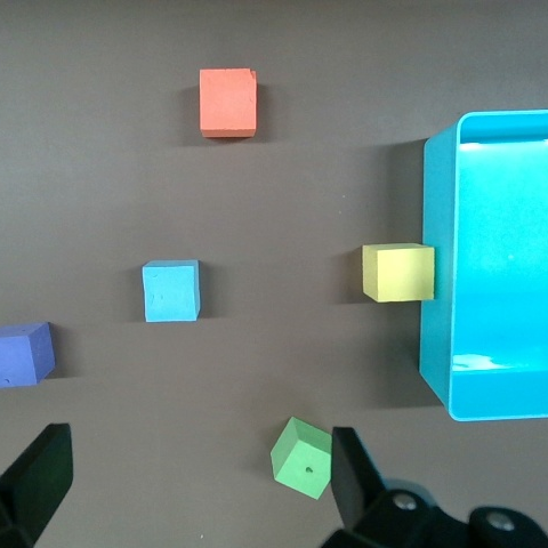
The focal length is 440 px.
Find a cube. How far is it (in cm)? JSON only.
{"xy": [397, 268], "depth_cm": 48.7}
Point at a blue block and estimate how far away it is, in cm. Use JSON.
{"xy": [15, 353], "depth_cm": 50.3}
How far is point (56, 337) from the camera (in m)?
0.56
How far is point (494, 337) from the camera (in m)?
0.56
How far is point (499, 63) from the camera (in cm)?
50.9
